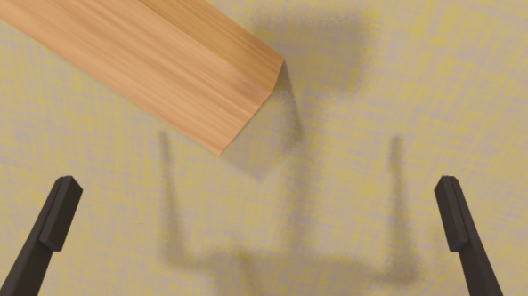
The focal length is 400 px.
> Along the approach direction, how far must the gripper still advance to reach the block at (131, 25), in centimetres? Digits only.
5.3
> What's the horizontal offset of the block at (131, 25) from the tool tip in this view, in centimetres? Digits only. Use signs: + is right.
-4.5
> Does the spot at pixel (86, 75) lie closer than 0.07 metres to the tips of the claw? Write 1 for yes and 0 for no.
0
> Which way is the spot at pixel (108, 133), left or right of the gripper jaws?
left
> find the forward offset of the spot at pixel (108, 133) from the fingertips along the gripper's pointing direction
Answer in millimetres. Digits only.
68
